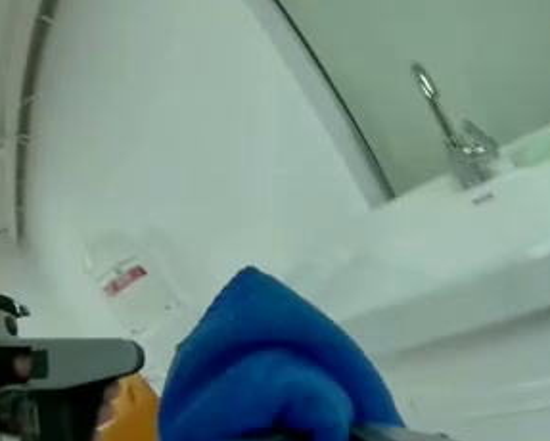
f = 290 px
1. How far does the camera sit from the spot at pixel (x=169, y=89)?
111.6 cm.
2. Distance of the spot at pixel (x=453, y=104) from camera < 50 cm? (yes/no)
No.
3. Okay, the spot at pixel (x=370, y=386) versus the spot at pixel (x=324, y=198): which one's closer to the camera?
The spot at pixel (x=370, y=386).
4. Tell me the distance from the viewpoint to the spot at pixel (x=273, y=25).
87.0 cm.
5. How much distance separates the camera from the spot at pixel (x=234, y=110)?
95.4 cm.
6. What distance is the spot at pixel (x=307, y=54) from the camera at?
93.4 cm.
